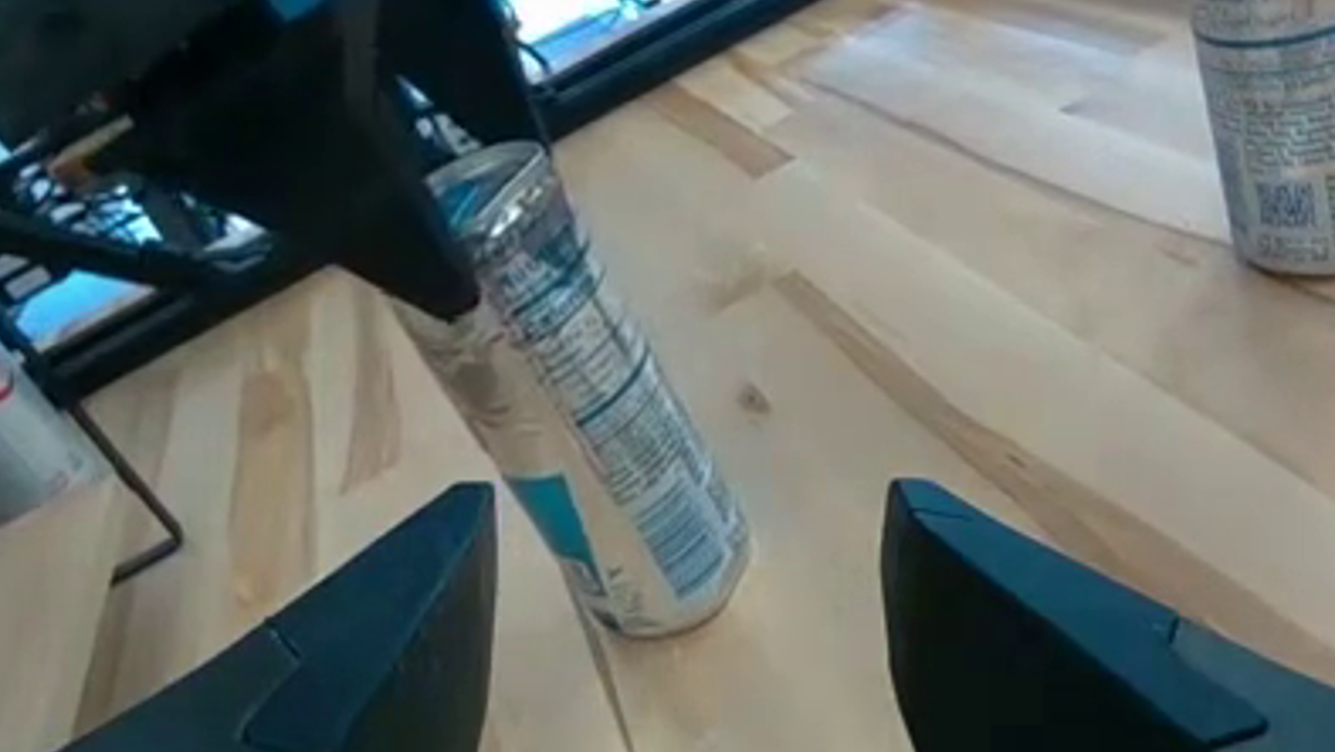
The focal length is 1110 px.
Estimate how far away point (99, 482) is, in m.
0.462
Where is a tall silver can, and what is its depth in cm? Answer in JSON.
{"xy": [547, 364], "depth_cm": 25.3}
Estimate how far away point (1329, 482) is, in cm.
26.3
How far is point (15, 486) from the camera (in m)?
0.506
